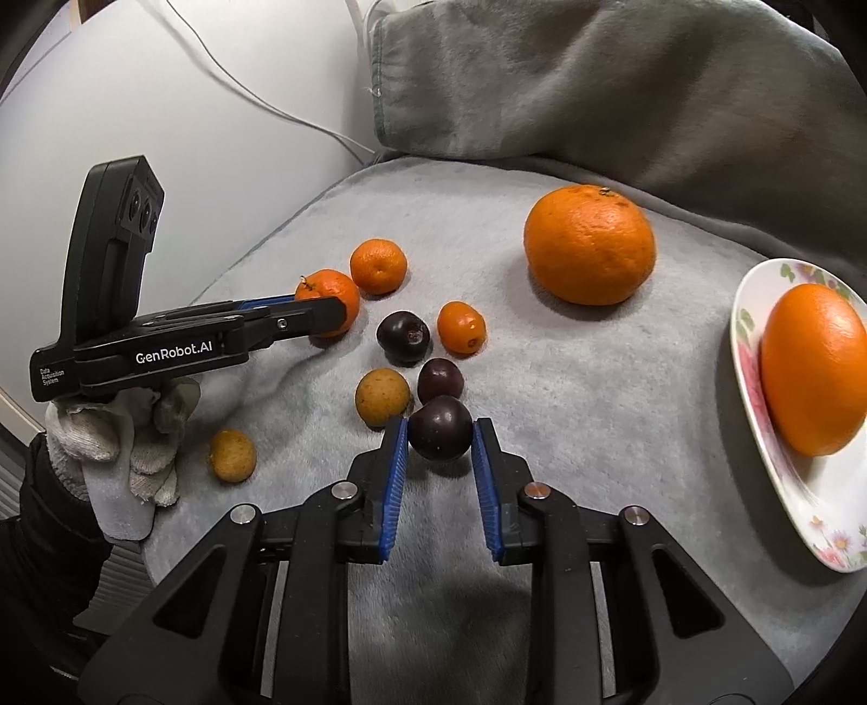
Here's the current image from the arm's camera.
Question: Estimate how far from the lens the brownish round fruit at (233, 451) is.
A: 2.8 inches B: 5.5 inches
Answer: B

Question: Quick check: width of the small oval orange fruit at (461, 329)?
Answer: 0.9 inches

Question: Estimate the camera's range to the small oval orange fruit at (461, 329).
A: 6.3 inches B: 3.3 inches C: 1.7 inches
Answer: A

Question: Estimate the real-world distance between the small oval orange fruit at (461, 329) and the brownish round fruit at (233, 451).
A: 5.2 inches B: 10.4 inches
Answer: A

